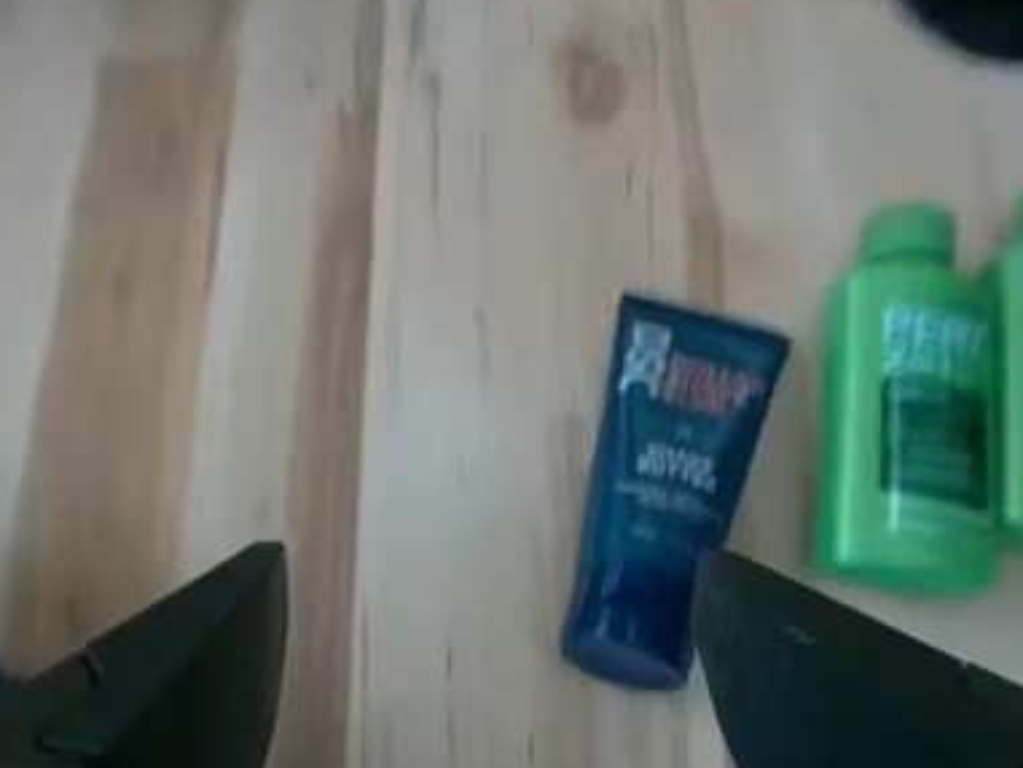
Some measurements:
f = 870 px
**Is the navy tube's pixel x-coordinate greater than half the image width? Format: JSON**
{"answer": "yes"}

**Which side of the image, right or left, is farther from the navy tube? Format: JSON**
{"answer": "left"}

